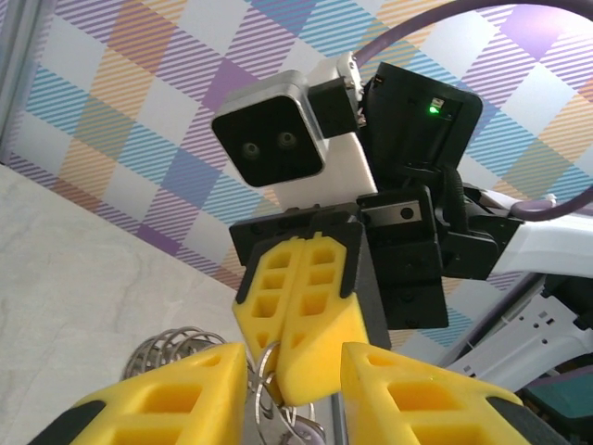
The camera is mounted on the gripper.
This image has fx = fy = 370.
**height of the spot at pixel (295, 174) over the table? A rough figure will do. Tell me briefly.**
It's 35 cm up.

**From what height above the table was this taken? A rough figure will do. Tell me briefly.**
It's 39 cm up.

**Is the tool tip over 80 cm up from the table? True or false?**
false

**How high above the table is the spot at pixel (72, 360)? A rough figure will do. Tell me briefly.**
It's 0 cm up.

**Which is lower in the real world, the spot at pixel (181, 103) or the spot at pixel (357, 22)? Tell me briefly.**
It's the spot at pixel (181, 103).

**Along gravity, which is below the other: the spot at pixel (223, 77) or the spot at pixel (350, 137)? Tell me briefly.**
The spot at pixel (223, 77) is lower.

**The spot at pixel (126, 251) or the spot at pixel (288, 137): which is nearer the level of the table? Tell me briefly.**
The spot at pixel (126, 251) is lower.

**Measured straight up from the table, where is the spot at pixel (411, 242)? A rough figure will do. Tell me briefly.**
It's 35 cm up.

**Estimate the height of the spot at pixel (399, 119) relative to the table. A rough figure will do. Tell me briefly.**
Its height is 39 cm.

